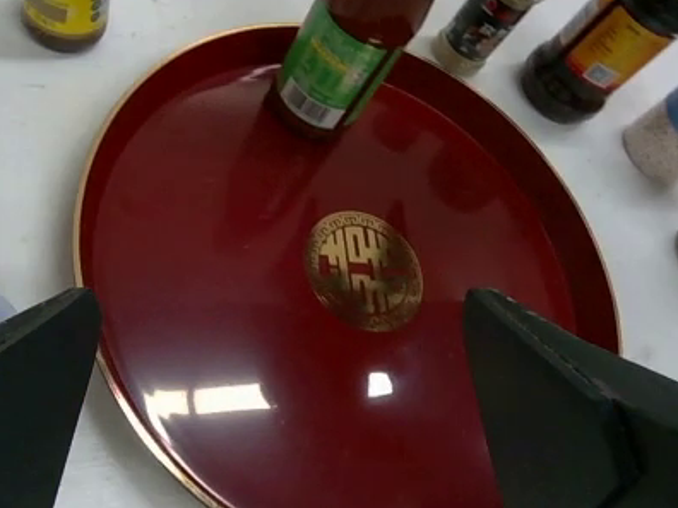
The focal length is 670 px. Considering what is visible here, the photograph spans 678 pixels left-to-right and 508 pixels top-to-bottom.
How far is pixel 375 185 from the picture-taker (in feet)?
1.286

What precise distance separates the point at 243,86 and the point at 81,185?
13.1 centimetres

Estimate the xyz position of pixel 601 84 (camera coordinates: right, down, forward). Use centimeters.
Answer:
(17.9, -11.6, 46.0)

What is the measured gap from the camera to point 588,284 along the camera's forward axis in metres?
0.409

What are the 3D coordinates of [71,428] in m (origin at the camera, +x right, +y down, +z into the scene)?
(-0.054, 0.035, 0.131)

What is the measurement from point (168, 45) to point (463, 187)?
0.198 metres

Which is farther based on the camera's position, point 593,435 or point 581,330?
point 581,330

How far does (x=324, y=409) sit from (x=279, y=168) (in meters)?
0.134

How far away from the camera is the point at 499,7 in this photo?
0.425m

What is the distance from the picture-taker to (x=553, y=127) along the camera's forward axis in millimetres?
494

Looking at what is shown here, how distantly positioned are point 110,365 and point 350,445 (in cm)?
11.7

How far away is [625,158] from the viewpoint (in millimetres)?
513

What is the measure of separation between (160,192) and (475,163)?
207mm

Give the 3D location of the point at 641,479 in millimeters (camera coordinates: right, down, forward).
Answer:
(33, 24, 75)

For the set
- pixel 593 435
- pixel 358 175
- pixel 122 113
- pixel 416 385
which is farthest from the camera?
pixel 358 175

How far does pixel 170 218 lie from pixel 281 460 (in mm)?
127

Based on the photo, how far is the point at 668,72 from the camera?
1.962 feet

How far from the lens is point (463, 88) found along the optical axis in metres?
0.429

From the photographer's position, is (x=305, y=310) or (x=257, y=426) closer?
(x=257, y=426)

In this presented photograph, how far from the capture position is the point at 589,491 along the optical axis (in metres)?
0.088

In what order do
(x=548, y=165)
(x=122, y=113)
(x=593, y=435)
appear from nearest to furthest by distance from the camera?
(x=593, y=435) → (x=122, y=113) → (x=548, y=165)

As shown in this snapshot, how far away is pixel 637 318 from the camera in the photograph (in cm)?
43.9

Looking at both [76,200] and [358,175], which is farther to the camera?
[358,175]
